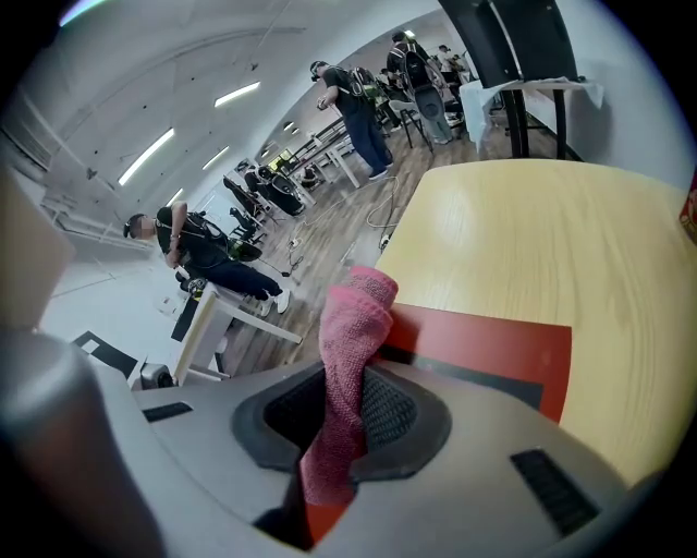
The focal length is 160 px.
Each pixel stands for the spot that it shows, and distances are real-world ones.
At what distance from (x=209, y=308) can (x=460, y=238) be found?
1.106 m

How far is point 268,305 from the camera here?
1.819 meters

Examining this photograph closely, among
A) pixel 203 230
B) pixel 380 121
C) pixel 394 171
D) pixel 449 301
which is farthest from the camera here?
pixel 380 121

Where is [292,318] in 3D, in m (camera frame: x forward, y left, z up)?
(1.496, 0.519, -0.428)

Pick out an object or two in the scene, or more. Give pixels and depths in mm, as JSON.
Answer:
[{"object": "cover", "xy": [491, 342], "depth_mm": 75}, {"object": "pink cloth", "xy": [346, 359], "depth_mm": 80}]

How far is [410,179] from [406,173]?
18.8cm

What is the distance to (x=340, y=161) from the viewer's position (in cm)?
201.7

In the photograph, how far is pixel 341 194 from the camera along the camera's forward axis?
2.531 m

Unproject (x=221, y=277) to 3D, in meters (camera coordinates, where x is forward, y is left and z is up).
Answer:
(1.222, 1.080, -0.031)

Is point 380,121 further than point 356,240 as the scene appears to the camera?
Yes

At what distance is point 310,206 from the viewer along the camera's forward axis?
10.185 ft

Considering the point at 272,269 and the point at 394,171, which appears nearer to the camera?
the point at 394,171

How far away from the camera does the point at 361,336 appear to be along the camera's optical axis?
86mm

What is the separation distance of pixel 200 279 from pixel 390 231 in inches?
66.52

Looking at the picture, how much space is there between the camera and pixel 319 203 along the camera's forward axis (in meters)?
2.919

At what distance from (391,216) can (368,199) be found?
58.6 centimetres

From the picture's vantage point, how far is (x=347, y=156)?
3979 mm

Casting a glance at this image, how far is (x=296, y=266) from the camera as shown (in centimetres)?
201.4
